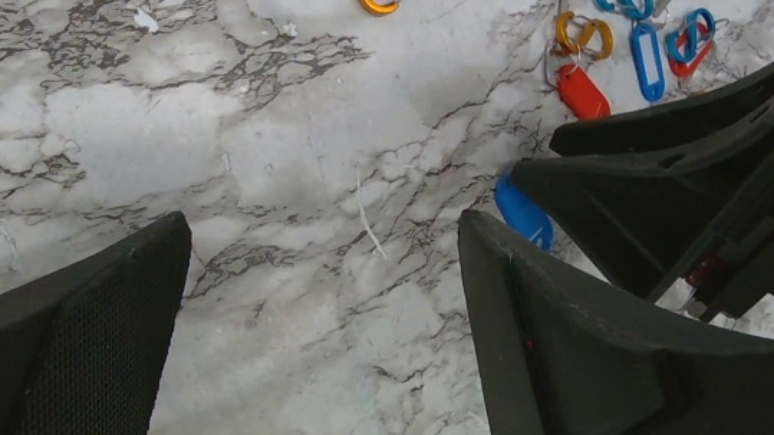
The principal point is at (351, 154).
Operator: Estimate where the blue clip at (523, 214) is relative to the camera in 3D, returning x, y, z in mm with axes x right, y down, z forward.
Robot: 85, 30, 278
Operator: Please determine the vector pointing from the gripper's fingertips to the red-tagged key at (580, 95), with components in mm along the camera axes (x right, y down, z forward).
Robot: 132, -50, 157
